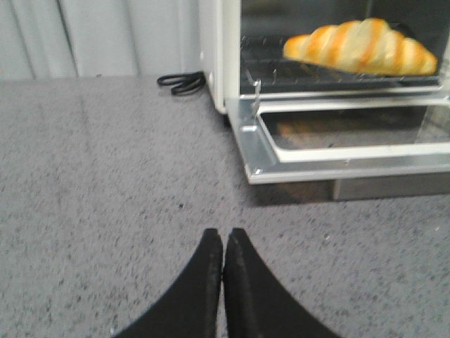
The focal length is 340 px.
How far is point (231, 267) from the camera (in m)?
0.094
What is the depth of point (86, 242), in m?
0.249
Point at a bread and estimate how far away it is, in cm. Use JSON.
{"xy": [366, 46], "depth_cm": 34.5}
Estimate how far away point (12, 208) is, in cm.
28.5
